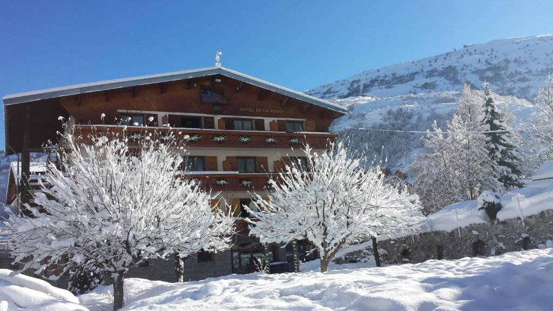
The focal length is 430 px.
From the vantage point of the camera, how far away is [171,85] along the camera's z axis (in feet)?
83.5

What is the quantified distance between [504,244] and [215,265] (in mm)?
14395

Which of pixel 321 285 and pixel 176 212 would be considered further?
pixel 176 212

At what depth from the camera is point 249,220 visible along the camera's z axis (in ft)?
65.9

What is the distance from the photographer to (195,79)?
26078 millimetres

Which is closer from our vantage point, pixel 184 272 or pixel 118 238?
pixel 118 238

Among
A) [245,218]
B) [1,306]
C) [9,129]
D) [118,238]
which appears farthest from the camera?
[9,129]

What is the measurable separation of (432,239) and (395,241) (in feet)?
9.20

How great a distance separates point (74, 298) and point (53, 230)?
2525mm

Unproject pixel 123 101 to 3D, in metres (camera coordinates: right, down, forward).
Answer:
(-8.52, -3.03, 23.97)

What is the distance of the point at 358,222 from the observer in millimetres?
14984

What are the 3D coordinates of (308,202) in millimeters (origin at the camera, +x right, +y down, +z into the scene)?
(1175, 1757, 15953)

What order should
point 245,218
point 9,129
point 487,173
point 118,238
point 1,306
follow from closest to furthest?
point 1,306 → point 118,238 → point 245,218 → point 9,129 → point 487,173

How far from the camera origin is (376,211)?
50.8ft

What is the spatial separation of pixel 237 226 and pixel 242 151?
4.70 meters

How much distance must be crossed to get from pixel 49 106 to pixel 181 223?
1477cm

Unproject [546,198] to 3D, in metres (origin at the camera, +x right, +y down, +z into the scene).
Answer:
(10.40, 1.65, 16.52)

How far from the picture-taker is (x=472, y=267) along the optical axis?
9328 mm

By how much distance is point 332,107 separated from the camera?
93.0 ft

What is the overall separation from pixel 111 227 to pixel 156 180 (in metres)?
2.35

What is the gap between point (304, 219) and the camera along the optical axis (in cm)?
1653

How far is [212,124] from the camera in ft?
85.8

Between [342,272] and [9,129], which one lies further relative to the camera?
[9,129]
